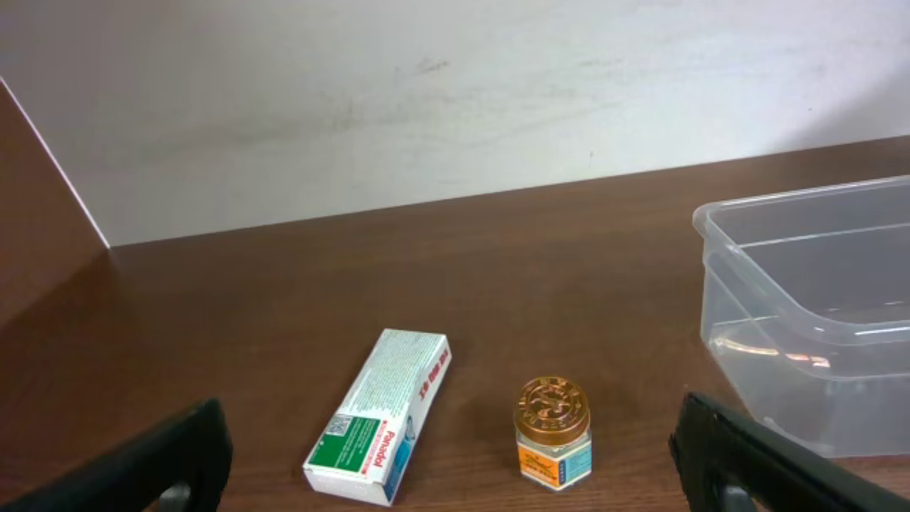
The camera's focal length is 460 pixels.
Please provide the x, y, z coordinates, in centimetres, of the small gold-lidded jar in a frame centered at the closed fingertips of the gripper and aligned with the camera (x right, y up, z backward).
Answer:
[4.9, -4.4, -14.4]
